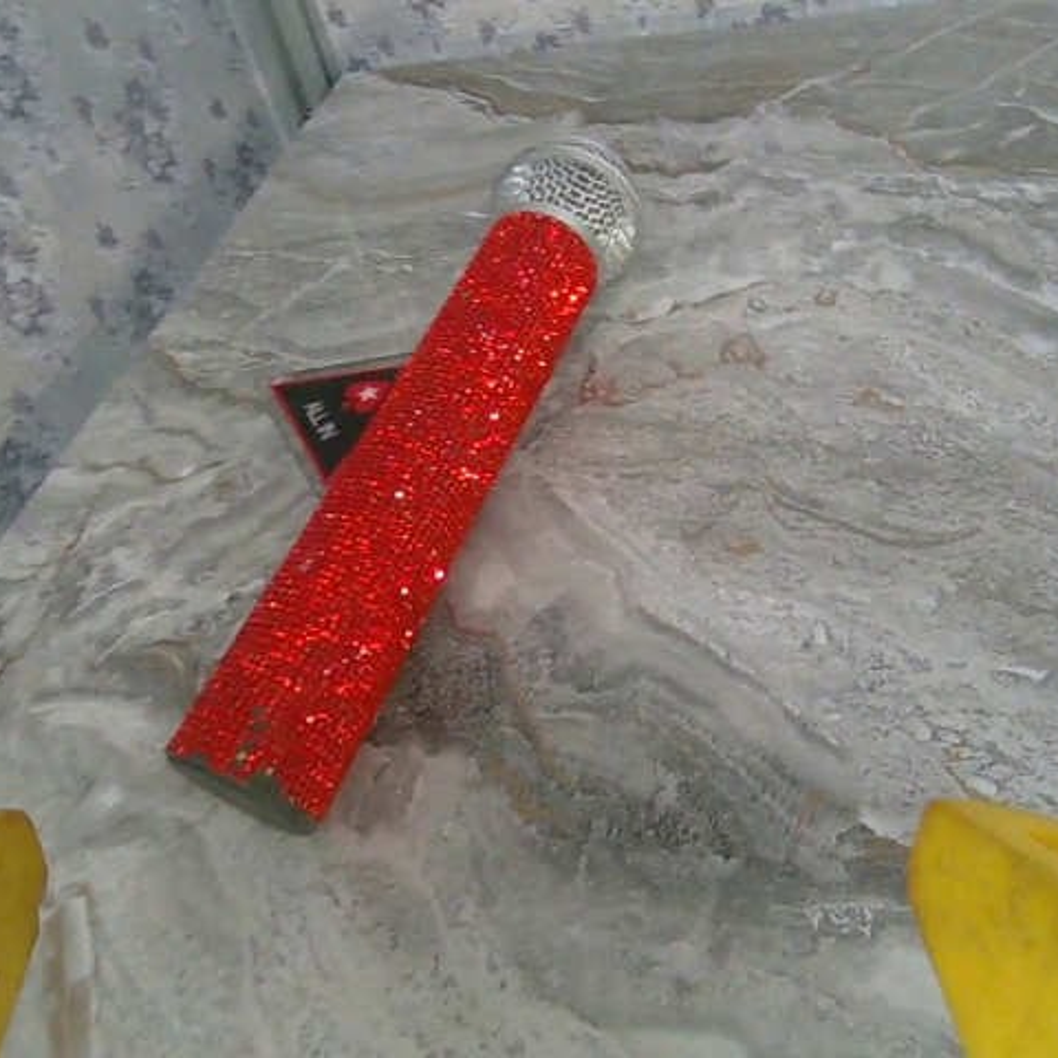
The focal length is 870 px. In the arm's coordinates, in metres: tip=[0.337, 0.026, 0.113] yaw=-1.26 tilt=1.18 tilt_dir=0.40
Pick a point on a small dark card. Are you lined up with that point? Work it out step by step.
Small dark card: pixel (333, 411)
Going straight down, the gripper lands at: (581, 1041)
Error right in the image ≈ -0.064 m
Error up in the image ≈ 0.182 m
Image right, in the arm's axes = (cos(yaw), sin(yaw)) = (cos(-1.26), sin(-1.26)) = (0.306, -0.952)
Image up, in the arm's axes = (-sin(yaw), cos(yaw)) = (0.952, 0.306)
Move = error right · image right + error up · image up = -0.064 · (0.306, -0.952) + 0.182 · (0.952, 0.306) = (0.154, 0.117) m
New position = tip + move = (0.337, 0.026) + (0.154, 0.117) = (0.491, 0.143) m
Distance to move = √(0.154² + 0.117²) = 0.193 m
Lined up (within 0.02 m)? 0.193 ≥ 0.02, so no
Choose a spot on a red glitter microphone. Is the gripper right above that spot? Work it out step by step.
Red glitter microphone: pixel (404, 499)
Going straight down, the gripper lands at: (581, 1041)
Error right in the image ≈ -0.029 m
Error up in the image ≈ 0.111 m
Image right, in the arm's axes = (cos(yaw), sin(yaw)) = (cos(-1.26), sin(-1.26)) = (0.306, -0.952)
Image up, in the arm's axes = (-sin(yaw), cos(yaw)) = (0.952, 0.306)
Move = error right · image right + error up · image up = -0.029 · (0.306, -0.952) + 0.111 · (0.952, 0.306) = (0.097, 0.062) m
New position = tip + move = (0.337, 0.026) + (0.097, 0.062) = (0.434, 0.088) m
Distance to move = √(0.097² + 0.062²) = 0.115 m
Lined up (within 0.02 m)? 0.115 ≥ 0.02, so no
